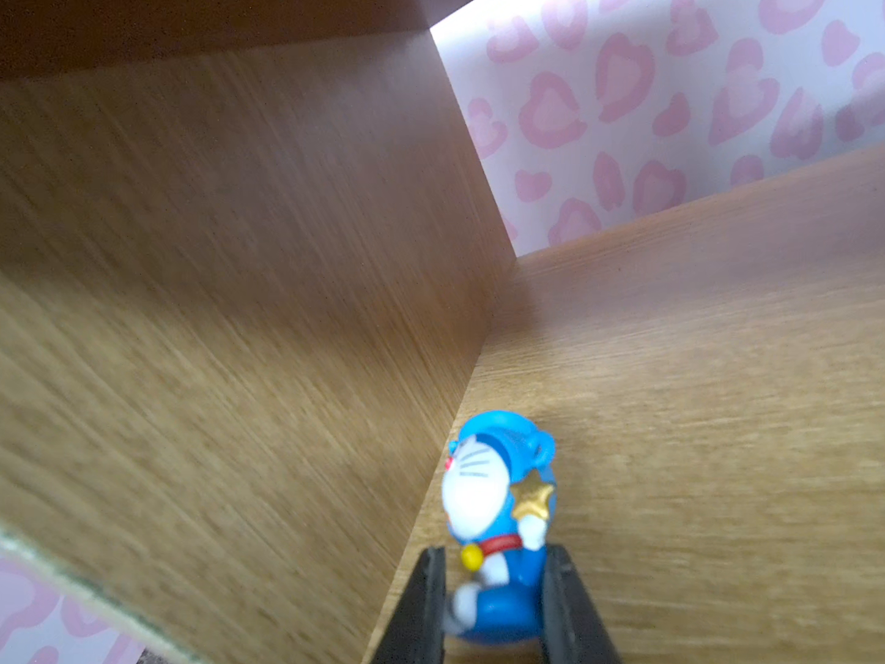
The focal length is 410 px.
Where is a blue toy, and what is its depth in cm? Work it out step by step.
Position in the image: (500, 479)
Endpoints: (449, 528), (547, 527)
Size in the image = √((547 - 449)² + (528 - 527)²) = 98 px
Actual size ≈ 2.2 cm
Distance = focal length · actual size / size in the image = 410 · 2.2 / 98 = 9.2 cm
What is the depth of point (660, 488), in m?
0.12
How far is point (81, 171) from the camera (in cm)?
7.8
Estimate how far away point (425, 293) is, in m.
0.18
